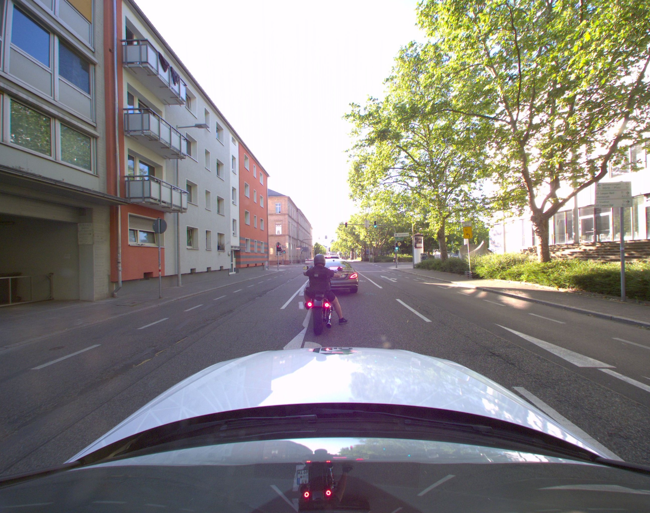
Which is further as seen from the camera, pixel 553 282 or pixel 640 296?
pixel 553 282

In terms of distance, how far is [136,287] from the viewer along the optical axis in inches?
422

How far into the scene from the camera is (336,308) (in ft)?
17.8

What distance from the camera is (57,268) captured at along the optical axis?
358 inches

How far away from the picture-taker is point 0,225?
29.9ft

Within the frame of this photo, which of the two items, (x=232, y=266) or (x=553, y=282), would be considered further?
(x=232, y=266)

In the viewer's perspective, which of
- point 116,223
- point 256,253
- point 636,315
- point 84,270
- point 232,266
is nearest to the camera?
point 636,315

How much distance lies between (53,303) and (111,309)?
240 centimetres

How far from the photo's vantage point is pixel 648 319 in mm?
5408

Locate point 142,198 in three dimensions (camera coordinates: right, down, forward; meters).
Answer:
(-7.70, -2.29, 10.00)

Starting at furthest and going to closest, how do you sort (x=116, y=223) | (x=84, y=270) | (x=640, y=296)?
(x=116, y=223)
(x=84, y=270)
(x=640, y=296)

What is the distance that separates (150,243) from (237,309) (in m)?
7.75

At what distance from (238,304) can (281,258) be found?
40.8 m

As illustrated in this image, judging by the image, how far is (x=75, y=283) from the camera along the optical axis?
9.06m

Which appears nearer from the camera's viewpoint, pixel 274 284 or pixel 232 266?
pixel 274 284

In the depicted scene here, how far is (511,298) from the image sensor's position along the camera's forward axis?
8.78m

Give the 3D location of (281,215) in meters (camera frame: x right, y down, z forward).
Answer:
(-9.69, -7.86, 48.67)

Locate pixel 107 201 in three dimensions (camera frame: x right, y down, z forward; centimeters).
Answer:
(-782, -187, 858)

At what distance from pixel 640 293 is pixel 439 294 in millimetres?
5304

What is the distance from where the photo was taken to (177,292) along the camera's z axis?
36.5 feet

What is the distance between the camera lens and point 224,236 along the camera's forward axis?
19177 millimetres

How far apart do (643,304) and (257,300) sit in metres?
11.5

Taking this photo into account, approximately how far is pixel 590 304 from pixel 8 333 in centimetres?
1479
